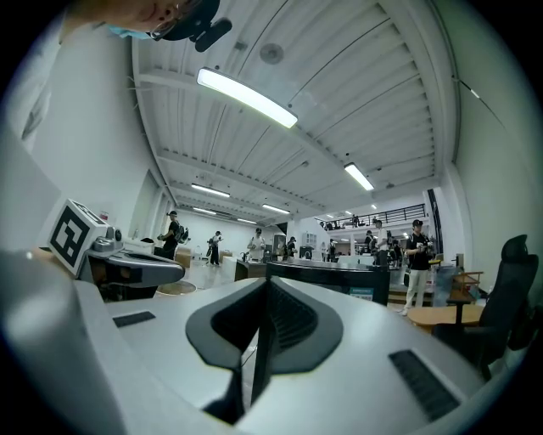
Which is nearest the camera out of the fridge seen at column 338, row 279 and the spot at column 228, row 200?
fridge seen at column 338, row 279
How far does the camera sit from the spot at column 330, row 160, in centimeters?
203.5
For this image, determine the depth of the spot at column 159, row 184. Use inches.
133.6
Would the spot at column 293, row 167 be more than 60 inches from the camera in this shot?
Yes.
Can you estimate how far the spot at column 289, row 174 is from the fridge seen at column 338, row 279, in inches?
112.3
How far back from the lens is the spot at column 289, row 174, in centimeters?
292.6
